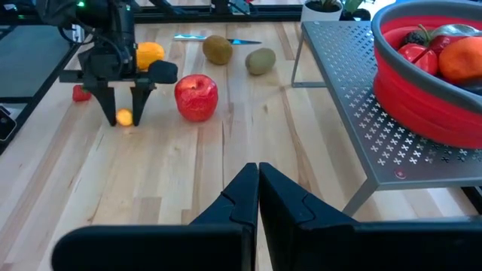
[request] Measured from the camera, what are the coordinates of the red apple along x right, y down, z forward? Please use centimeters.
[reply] (-7.1, -7.7, 40.7)
